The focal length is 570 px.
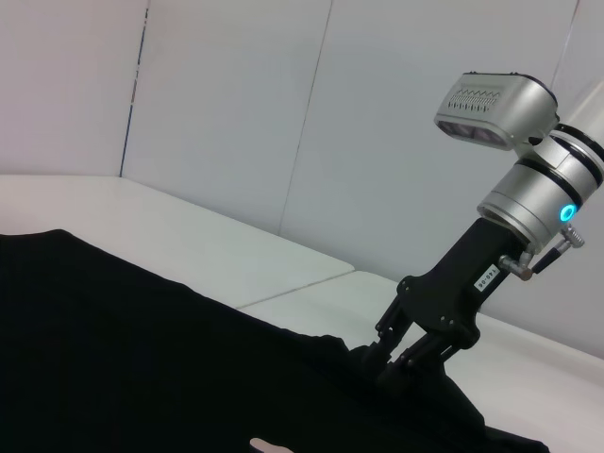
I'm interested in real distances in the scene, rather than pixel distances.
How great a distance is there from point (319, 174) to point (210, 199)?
0.746 feet

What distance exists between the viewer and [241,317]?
0.617 metres

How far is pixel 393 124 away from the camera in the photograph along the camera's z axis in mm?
911

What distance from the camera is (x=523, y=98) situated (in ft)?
1.471

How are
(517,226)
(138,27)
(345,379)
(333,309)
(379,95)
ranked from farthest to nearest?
(138,27) > (379,95) > (333,309) > (345,379) > (517,226)

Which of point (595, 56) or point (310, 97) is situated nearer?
point (595, 56)

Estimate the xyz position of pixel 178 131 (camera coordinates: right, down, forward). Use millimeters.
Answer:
(-221, -187, 1091)

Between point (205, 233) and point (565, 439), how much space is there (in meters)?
0.579

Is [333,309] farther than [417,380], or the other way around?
[333,309]

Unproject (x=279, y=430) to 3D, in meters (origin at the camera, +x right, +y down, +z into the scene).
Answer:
(-0.012, 0.152, 0.437)

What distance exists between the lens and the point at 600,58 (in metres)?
0.778

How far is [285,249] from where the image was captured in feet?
3.111

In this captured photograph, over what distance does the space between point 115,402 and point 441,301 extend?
0.267 meters

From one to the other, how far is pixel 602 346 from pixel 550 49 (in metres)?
0.423

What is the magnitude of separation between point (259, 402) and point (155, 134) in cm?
76.2

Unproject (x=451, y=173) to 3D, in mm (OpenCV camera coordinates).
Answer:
(238, -87, 882)

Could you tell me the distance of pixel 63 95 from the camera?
1009mm

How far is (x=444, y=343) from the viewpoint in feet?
1.568

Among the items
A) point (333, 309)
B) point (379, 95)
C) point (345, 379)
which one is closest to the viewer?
point (345, 379)

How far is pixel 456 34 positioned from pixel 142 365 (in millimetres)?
657

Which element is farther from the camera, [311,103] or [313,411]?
[311,103]

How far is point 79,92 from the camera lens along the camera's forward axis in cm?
103.0

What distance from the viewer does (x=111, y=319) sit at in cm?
54.8
